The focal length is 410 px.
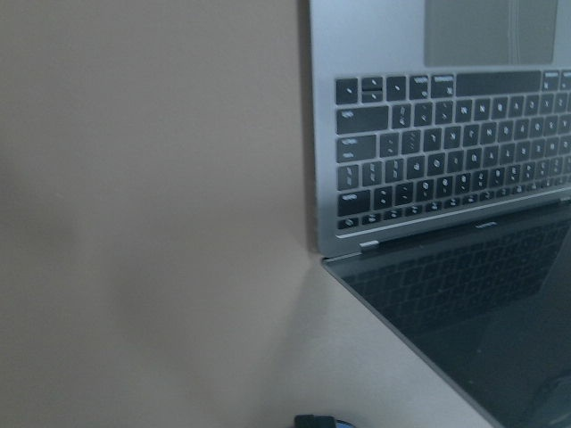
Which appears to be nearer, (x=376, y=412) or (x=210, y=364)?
(x=210, y=364)

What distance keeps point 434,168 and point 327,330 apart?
14.5 centimetres

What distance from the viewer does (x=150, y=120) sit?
0.23 m

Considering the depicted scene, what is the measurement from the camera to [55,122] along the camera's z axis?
0.21m

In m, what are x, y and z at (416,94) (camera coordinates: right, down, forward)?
(0.090, -0.084, 0.286)

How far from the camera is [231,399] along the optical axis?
0.29 meters

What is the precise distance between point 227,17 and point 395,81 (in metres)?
0.12

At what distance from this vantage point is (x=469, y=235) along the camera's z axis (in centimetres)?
32.5

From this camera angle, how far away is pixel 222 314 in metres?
0.27

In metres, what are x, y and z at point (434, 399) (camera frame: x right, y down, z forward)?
(0.136, 0.168, 0.382)

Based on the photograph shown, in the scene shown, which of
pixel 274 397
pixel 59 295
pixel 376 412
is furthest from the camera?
pixel 376 412

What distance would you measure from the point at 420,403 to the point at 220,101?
316 millimetres

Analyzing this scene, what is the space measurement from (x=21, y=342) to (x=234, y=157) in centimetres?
15.5

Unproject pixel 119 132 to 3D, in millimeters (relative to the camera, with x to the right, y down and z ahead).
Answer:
(-89, -45, 221)

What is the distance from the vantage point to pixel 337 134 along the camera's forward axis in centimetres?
26.7

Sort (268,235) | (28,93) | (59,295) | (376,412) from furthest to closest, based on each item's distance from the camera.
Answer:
(376,412) → (268,235) → (59,295) → (28,93)

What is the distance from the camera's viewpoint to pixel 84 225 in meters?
0.22

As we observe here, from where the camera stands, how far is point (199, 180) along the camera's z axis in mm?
245

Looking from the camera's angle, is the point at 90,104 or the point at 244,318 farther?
the point at 244,318

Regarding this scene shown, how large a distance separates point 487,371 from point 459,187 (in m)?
0.17

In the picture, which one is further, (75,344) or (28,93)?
(75,344)

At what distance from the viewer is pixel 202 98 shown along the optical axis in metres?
0.23

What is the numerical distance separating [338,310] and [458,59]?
201mm
